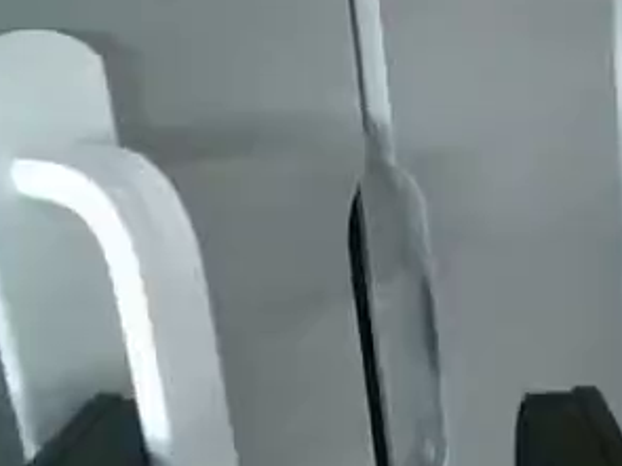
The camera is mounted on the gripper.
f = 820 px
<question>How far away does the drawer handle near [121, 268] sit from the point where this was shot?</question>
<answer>Roughly 13.6cm.</answer>
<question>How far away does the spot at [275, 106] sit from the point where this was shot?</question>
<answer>Roughly 18.9cm.</answer>
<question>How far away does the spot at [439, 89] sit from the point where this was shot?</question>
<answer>Roughly 22.9cm.</answer>
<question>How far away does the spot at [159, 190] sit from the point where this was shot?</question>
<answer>Roughly 14.0cm.</answer>
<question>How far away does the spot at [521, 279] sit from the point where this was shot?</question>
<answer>Roughly 27.6cm.</answer>
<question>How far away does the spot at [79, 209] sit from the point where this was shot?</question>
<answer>Roughly 13.9cm.</answer>
